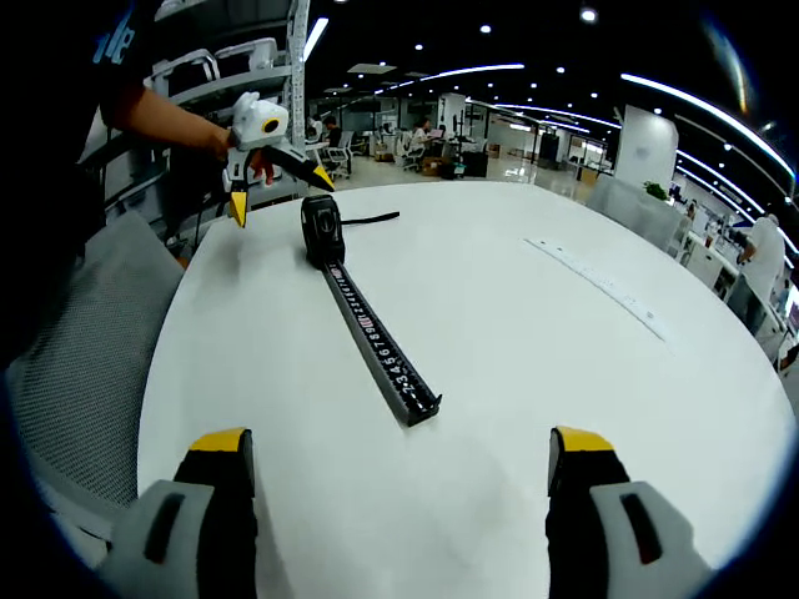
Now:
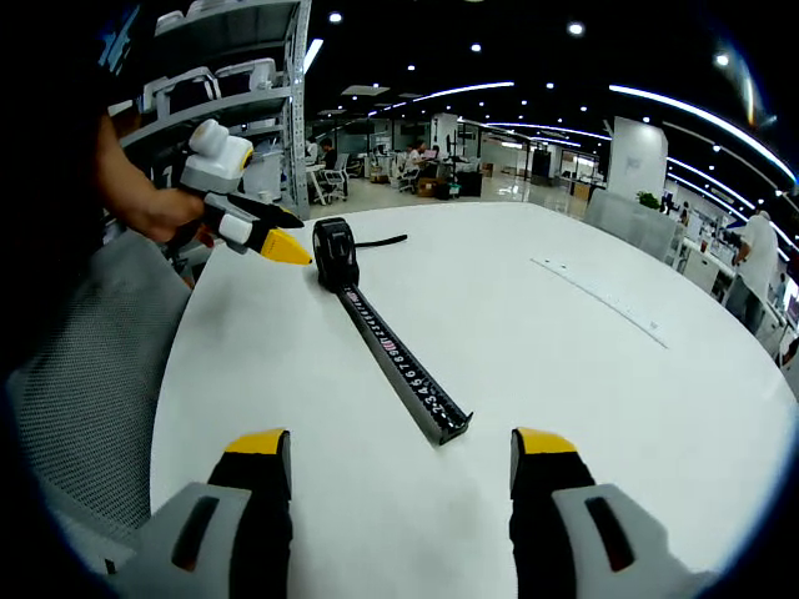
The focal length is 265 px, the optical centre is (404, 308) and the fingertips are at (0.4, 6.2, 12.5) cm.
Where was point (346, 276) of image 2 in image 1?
[331, 252]
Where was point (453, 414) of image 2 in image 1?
[423, 395]
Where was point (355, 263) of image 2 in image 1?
[341, 240]
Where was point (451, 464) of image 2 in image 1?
[418, 447]
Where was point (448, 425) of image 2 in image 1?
[417, 406]
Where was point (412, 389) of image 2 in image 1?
[384, 368]
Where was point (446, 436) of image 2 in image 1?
[414, 417]
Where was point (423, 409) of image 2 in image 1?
[393, 389]
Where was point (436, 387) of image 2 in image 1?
[408, 366]
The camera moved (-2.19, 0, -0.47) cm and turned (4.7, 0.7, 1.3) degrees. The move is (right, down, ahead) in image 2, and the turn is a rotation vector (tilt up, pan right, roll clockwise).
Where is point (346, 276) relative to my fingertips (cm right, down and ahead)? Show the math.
Same point in image 1: (331, 252)
Lens distortion: too large to triangulate
Depth by eye ≈ 32.7 cm
Right of the camera ≈ -7.3 cm
Down from the camera ≈ -4.1 cm
Offset = (right, down, depth) - fingertips = (-7.3, -4.1, 32.7) - (0.4, 6.2, 12.5) = (-7.7, -10.3, 20.2) cm
Would the fingertips close on that exact spot? no
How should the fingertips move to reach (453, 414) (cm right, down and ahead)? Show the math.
Same point in image 1: (423, 395)
Lens distortion: too large to triangulate
Depth by eye ≈ 17.1 cm
Right of the camera ≈ 3.4 cm
Down from the camera ≈ 7.4 cm
Offset = (right, down, depth) - fingertips = (3.4, 7.4, 17.1) - (0.4, 6.2, 12.5) = (3.0, 1.2, 4.6) cm
Would the fingertips close on that exact spot? no
